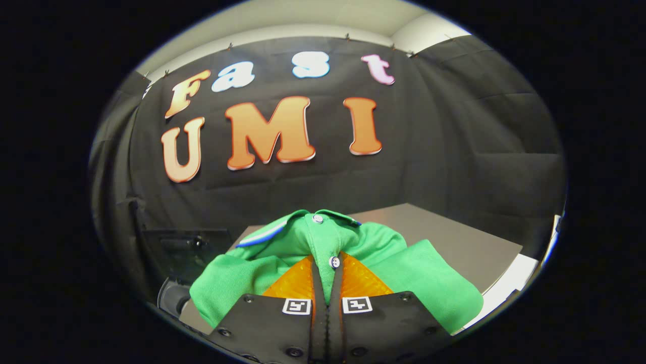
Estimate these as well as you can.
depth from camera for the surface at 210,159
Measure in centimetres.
about 60.1 centimetres
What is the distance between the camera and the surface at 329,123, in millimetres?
about 707 millimetres
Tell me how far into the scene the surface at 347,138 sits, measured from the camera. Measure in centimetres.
about 73.3 centimetres
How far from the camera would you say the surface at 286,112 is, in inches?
about 25.8 inches
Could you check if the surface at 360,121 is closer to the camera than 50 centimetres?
no
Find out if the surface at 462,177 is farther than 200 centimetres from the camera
no
